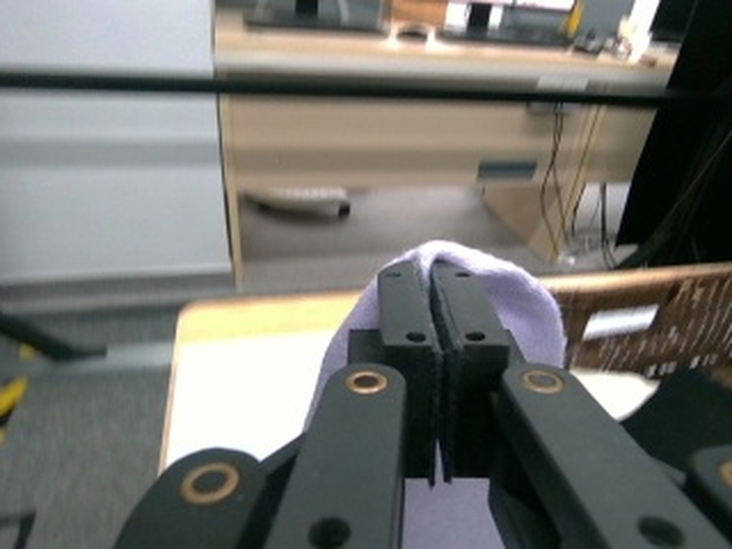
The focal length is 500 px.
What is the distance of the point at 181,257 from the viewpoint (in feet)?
5.032

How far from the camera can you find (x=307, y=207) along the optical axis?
205.8 centimetres

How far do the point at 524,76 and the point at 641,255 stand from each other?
70.6 cm

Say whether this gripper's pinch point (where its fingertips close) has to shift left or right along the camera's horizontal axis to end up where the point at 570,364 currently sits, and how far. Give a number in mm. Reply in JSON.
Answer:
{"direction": "right", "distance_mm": 161}

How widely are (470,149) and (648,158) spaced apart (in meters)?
0.576

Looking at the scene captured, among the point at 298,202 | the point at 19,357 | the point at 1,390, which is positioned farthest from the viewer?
the point at 298,202

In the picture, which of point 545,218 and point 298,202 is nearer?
point 545,218

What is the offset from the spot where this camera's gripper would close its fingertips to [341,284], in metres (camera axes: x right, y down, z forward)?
(-0.091, 0.028, 1.555)

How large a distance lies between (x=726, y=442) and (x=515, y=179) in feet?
4.722

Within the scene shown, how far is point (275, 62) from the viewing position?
4.285ft

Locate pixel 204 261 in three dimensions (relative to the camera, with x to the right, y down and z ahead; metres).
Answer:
(-0.507, -0.040, 1.564)

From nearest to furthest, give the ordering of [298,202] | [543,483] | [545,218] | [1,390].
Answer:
[543,483] < [1,390] < [545,218] < [298,202]

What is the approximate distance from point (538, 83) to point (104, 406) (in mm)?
1515

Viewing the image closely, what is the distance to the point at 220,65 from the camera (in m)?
1.277

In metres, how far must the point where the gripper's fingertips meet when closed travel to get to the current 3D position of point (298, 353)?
0.372

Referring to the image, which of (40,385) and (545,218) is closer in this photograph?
(40,385)

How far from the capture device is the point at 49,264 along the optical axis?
1447 millimetres

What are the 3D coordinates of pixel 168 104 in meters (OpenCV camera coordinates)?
(-0.515, -0.444, 1.286)

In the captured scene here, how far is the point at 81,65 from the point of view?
3.980ft

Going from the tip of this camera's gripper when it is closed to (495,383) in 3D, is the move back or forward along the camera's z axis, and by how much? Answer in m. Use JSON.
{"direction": "back", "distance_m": 0.034}

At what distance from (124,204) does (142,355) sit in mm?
432

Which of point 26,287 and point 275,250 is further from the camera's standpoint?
point 275,250

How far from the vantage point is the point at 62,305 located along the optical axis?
145.3 centimetres

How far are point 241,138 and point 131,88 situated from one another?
43.8 centimetres

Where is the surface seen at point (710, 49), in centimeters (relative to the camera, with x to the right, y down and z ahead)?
(96.2, -63.0, 136.3)

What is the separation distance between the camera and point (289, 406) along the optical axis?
414 millimetres

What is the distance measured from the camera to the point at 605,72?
1566 mm
